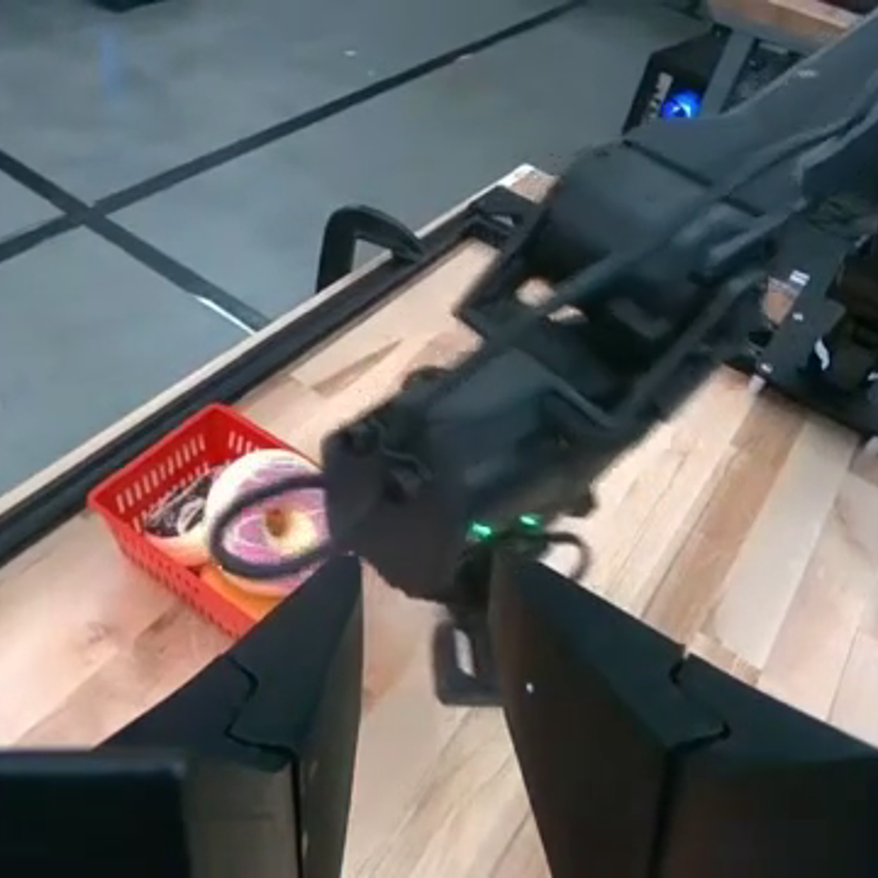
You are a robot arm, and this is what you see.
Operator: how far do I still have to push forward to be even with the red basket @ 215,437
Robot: Around 394 mm to go.
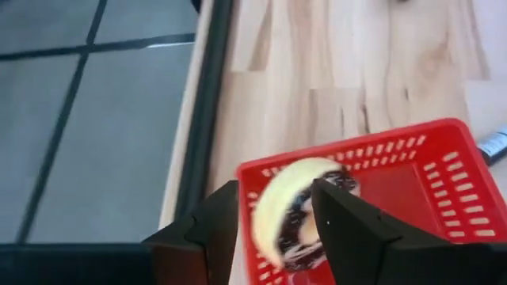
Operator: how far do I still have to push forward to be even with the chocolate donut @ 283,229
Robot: Around 25 mm to go.
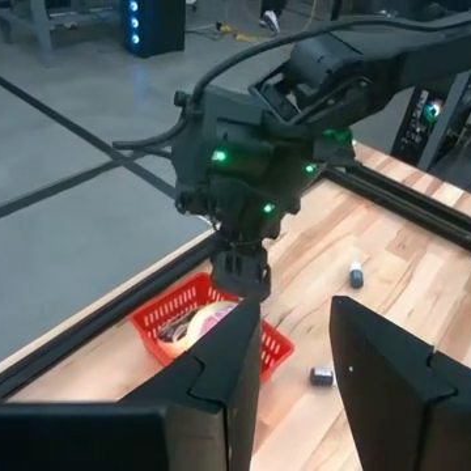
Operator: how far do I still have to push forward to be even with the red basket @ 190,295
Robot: Around 373 mm to go.
